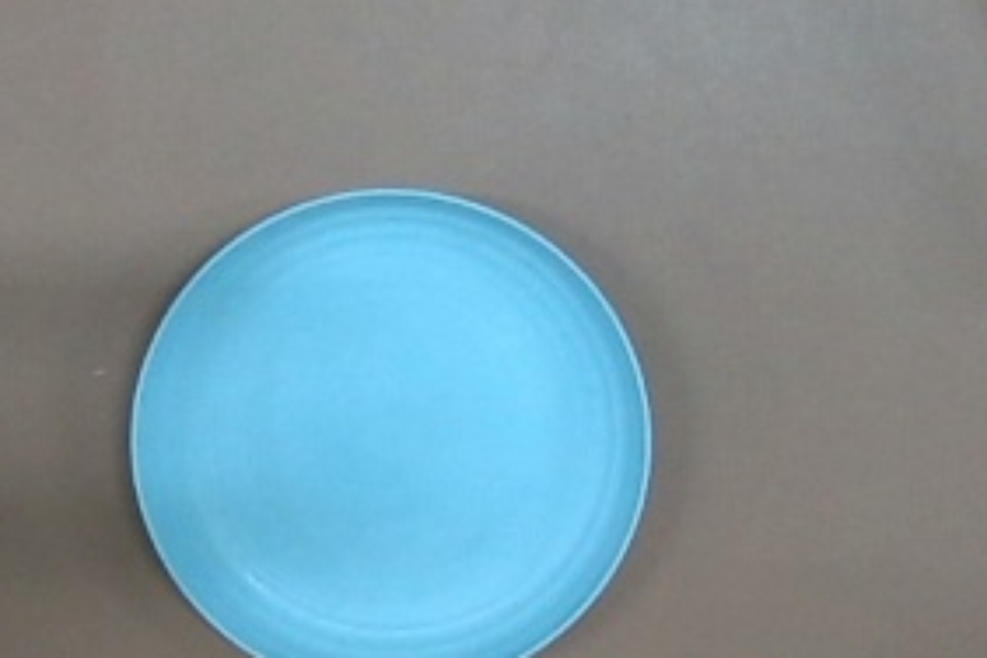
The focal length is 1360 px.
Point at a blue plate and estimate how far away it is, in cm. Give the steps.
Location: (393, 439)
Endpoints: (210, 261), (572, 622)
Size in the image = √((572 − 210)² + (622 − 261)²) = 511 px
Physical size ≈ 20.2 cm
Distance = focal length × physical size ÷ size in the image = 1360 × 20.2 ÷ 511 = 53.8 cm
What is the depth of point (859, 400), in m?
0.539
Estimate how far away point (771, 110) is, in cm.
52.0
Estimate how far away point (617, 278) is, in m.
0.532
